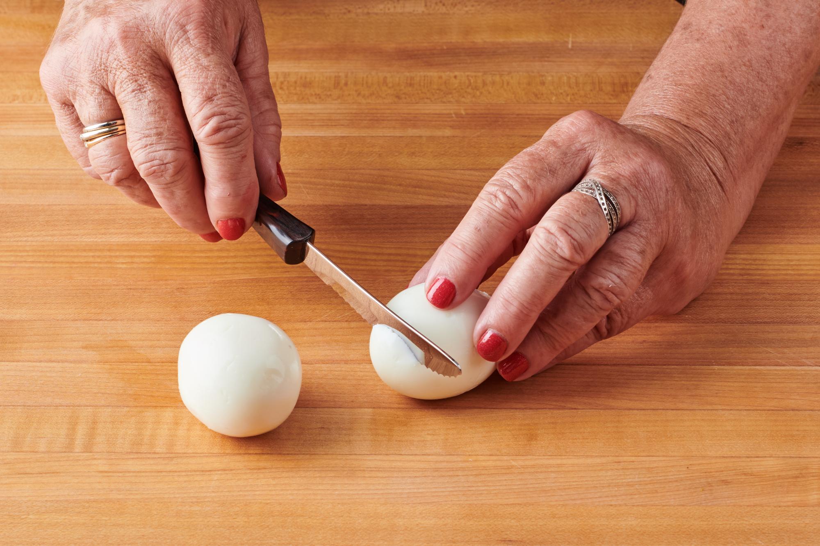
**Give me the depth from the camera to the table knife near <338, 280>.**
415 millimetres

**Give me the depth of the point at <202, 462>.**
383 millimetres

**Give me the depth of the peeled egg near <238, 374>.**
376 millimetres

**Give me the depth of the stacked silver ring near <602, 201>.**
387 millimetres

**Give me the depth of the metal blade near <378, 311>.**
397 millimetres

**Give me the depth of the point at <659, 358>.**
418 millimetres

